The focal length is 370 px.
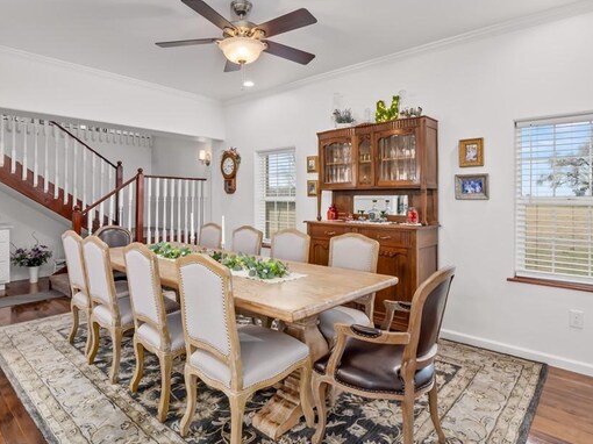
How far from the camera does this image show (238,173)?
5.78 m

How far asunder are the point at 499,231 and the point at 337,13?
7.88 feet

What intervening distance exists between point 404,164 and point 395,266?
1014mm

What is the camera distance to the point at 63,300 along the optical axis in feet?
16.3

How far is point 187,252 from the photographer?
338cm

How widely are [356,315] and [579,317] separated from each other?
1821mm

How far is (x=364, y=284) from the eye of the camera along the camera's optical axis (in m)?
2.54

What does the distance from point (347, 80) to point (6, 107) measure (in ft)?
12.2

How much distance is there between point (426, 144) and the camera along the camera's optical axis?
357 cm

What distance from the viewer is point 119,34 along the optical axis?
10.9 feet

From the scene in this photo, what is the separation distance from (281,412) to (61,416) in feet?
4.59

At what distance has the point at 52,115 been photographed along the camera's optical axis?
4.03m

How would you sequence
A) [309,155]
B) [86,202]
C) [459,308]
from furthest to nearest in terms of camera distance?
[86,202], [309,155], [459,308]

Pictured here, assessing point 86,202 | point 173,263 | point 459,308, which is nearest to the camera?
point 173,263

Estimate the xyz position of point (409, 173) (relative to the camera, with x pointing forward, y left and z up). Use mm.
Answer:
(3709, -1106, 481)

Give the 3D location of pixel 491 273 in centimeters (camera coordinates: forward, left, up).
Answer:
(356, -178, -47)

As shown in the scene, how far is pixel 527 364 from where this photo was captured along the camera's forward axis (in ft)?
10.7

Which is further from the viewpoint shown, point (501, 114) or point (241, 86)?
point (241, 86)

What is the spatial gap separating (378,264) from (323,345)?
5.10 ft

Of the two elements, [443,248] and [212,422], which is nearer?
[212,422]

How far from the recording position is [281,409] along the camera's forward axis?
2287 millimetres

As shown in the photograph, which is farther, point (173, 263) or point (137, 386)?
point (173, 263)

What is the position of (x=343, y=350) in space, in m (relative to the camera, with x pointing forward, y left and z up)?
(2.08, -0.25, -0.69)
